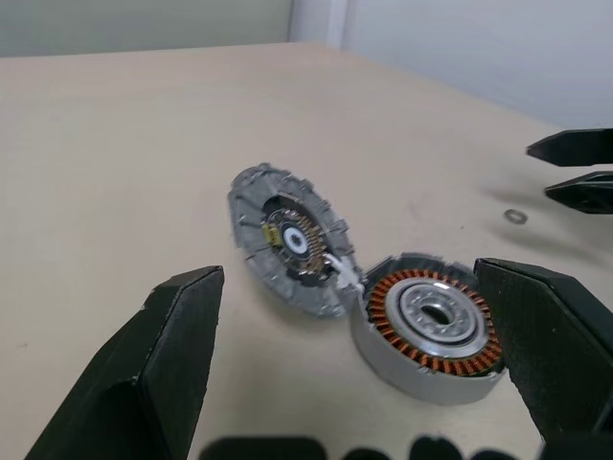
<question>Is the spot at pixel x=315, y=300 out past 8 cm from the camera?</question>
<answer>Yes</answer>
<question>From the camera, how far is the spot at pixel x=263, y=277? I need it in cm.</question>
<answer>16.2 cm</answer>
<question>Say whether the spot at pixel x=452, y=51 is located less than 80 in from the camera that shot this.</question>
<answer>Yes</answer>
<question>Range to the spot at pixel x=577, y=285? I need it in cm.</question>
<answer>7.3 cm</answer>
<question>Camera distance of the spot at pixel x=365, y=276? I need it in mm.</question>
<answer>220 mm</answer>
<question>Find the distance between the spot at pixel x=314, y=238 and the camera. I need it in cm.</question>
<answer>21.1 cm</answer>
